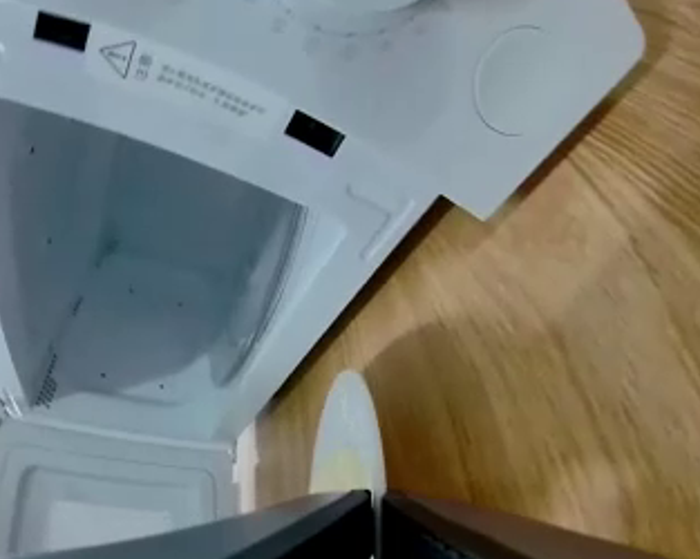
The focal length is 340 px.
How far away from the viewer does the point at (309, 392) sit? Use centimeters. Estimated at 25.6 cm.
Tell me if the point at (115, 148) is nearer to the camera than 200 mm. No
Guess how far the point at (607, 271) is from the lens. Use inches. About 4.0 in.
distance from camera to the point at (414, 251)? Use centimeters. Close to 20.1 cm.
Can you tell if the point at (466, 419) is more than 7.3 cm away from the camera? Yes
